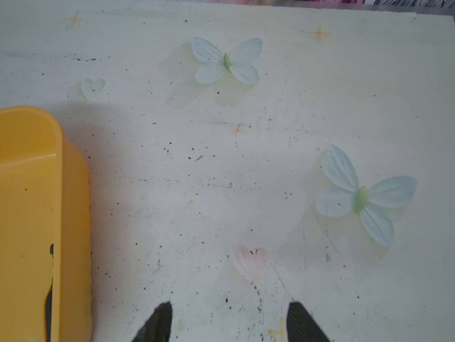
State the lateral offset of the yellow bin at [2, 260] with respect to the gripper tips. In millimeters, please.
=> left by 236
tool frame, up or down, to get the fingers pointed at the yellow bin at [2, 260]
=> down
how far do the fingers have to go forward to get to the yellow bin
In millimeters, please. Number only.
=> 119
